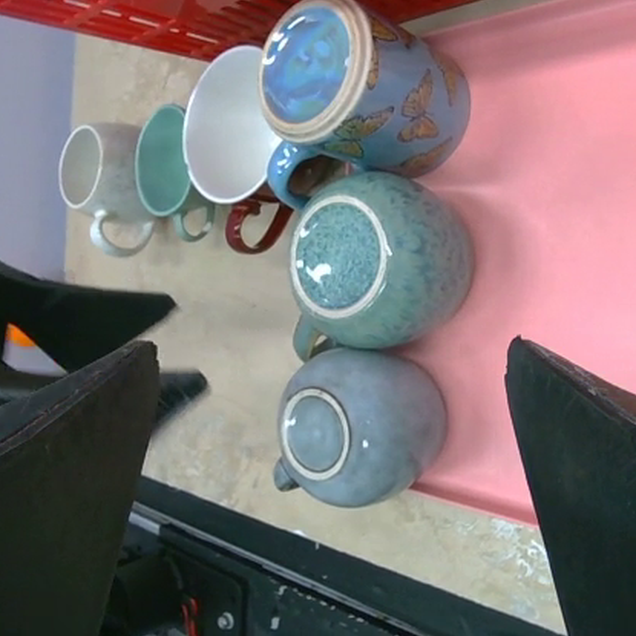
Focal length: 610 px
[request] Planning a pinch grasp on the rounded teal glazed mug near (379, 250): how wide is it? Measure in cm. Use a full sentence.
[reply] The physical width of the rounded teal glazed mug near (379, 250) comes out to 10.9 centimetres.
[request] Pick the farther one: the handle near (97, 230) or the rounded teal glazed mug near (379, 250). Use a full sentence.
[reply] Of the handle near (97, 230) and the rounded teal glazed mug near (379, 250), the more remote from the camera is the handle.
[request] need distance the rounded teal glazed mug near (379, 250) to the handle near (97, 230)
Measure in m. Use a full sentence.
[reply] The rounded teal glazed mug near (379, 250) and the handle near (97, 230) sit about 0.318 metres from each other.
